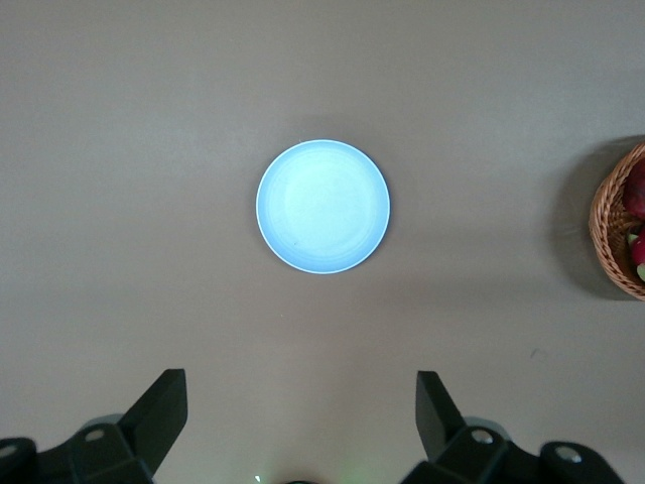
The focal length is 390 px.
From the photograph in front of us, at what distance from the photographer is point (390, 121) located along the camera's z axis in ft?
1.900

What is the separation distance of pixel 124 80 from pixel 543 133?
2.071ft

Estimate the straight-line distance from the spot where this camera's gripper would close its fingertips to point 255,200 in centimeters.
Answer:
47.3

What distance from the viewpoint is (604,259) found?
539mm

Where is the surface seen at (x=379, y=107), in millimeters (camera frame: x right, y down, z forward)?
(79, -205, 576)

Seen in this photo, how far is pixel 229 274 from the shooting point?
0.629 metres

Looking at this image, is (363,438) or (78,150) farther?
(363,438)

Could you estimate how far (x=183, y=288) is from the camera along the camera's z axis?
2.086ft

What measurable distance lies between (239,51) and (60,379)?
623 millimetres

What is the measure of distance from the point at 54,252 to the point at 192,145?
29.3 cm

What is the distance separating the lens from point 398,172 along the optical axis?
1.940ft

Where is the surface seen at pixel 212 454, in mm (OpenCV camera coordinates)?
(-201, 367, 685)

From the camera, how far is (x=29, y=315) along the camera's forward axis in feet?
2.145

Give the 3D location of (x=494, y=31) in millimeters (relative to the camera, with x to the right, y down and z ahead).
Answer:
(241, -306, 553)

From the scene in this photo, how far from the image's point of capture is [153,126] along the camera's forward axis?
594 mm

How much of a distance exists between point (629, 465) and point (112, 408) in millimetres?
890

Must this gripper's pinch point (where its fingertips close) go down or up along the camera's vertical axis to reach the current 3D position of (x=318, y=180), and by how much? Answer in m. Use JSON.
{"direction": "up", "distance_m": 0.161}

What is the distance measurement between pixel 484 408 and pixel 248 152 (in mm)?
568

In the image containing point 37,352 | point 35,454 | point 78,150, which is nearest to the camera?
point 35,454

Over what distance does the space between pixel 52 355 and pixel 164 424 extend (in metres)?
0.687

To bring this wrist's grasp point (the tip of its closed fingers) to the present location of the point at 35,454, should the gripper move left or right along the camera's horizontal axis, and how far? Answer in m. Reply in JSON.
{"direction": "left", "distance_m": 0.067}

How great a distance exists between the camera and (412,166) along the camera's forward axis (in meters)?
0.589

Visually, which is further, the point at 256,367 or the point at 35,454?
the point at 256,367

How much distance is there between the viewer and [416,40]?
559 mm

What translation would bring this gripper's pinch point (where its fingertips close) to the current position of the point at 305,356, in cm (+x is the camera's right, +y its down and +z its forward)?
(-2.3, 12.0, 48.3)

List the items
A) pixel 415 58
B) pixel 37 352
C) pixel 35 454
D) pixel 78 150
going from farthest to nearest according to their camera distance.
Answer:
pixel 37 352 > pixel 78 150 > pixel 415 58 > pixel 35 454

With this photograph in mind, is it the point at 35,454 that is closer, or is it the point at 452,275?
the point at 35,454
